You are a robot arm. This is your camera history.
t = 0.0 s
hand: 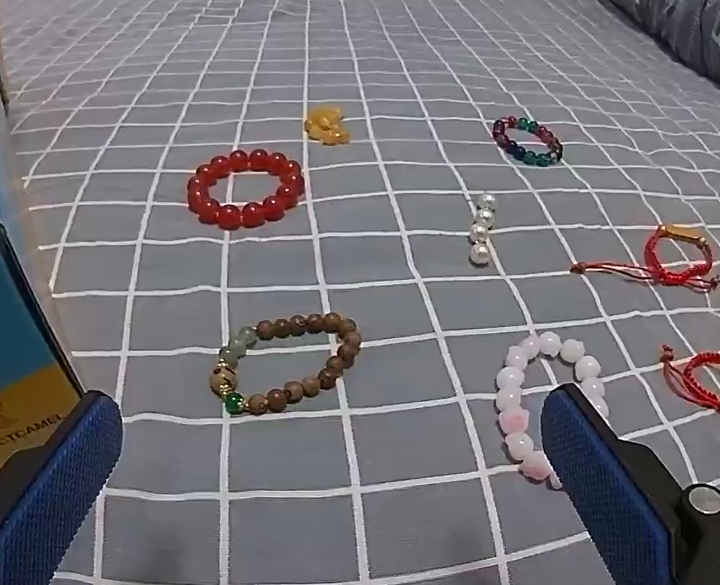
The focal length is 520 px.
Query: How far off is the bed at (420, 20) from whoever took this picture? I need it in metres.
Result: 0.647
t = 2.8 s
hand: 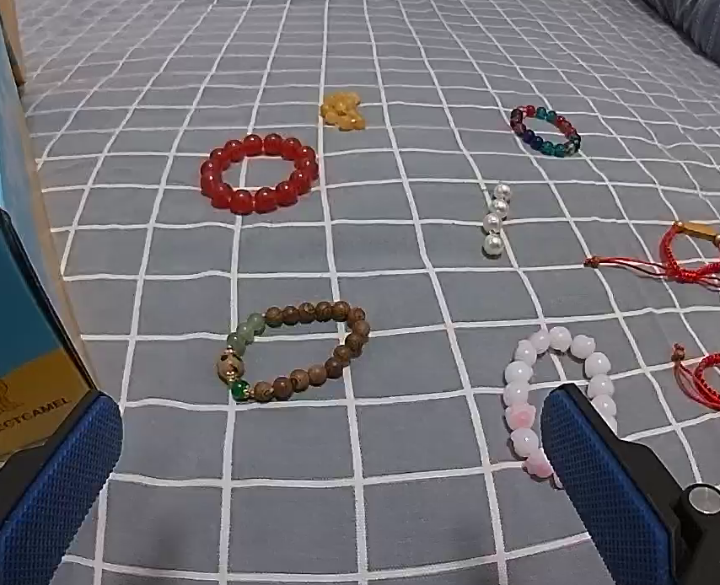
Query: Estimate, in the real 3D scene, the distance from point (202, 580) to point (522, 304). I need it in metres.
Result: 0.193
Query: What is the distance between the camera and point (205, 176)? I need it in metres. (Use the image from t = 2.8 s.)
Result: 0.297
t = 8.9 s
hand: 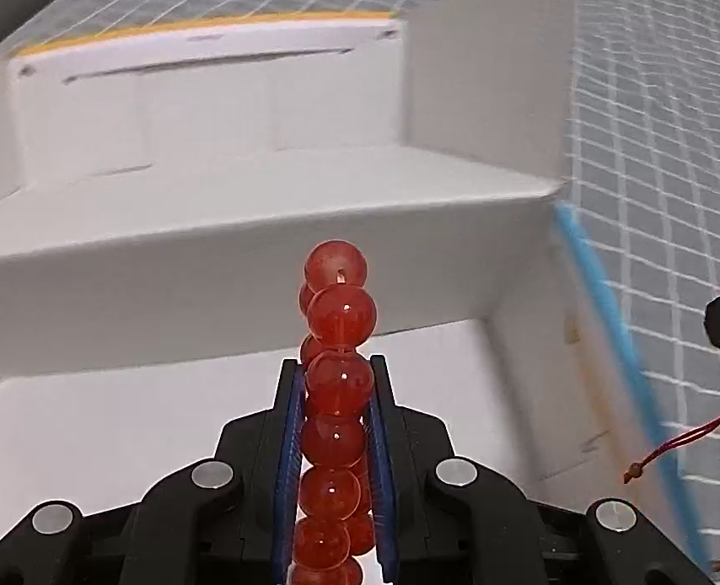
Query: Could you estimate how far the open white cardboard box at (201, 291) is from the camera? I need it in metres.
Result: 0.238
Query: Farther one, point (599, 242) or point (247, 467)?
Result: point (599, 242)
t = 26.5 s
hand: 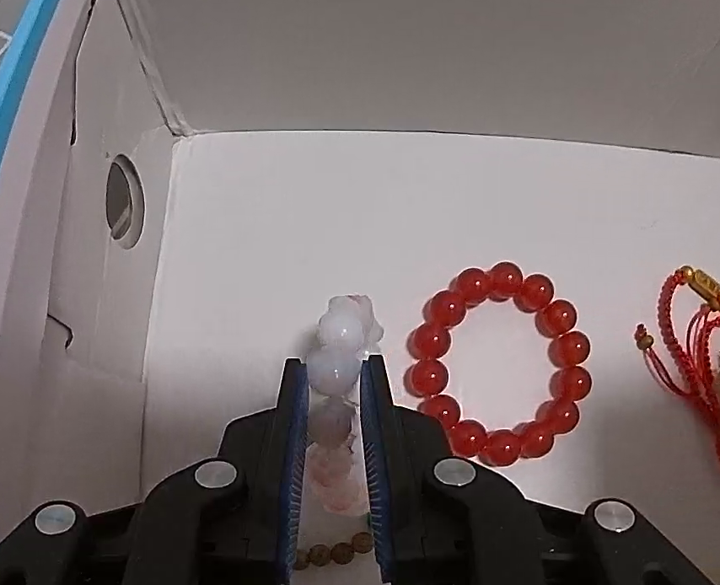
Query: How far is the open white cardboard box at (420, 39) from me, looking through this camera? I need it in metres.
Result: 0.173
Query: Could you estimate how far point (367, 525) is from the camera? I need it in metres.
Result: 0.174
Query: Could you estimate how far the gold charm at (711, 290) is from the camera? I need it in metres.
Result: 0.206
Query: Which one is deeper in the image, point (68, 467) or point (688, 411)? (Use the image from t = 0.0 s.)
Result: point (688, 411)
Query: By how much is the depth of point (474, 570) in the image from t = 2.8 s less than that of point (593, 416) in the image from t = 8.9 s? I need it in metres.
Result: 0.065
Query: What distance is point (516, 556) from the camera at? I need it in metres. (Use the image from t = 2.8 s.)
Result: 0.166
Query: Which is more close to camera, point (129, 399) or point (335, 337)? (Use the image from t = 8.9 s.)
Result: point (335, 337)
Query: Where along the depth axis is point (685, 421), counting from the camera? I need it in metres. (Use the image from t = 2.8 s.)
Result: 0.207
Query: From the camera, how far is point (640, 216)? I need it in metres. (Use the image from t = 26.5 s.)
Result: 0.224
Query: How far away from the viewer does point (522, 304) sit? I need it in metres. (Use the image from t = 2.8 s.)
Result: 0.256
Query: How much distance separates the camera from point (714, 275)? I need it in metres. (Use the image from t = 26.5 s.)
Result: 0.217
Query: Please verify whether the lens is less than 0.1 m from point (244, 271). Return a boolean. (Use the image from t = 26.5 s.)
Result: false
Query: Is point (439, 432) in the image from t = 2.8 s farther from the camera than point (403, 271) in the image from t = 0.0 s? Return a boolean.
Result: false
